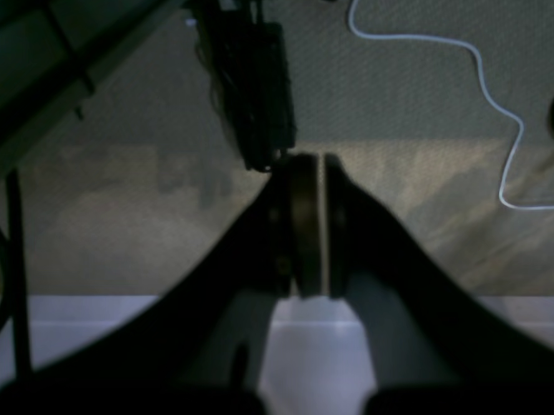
Query: How far does the spot at column 450, row 134 lie from the point of view of this shot, in mm?
Result: 637
Query: Calculate the distance from the spot at column 450, row 134 to the spot at column 424, row 165. Answer in mm.
Result: 85
Query: For the spot at column 138, row 33 and the spot at column 253, row 151, which is farther from the camera?
Result: spot at column 253, row 151
Query: The spot at column 138, row 33 from the spot at column 5, row 52, distance, in mm?
Result: 91
Query: Out of the spot at column 494, row 269 and the spot at column 198, row 131, which is closer in?
Result: spot at column 198, row 131
Query: Determine whether the spot at column 5, row 52 is located at a distance greater than 70 mm from the camera. Yes or no?
Result: yes
Query: i need the depth for the spot at column 424, row 165
Answer in mm.
Result: 693
Query: Estimate the distance that separates the spot at column 494, row 269 and the spot at column 198, row 131. Answer in mm.
Result: 866
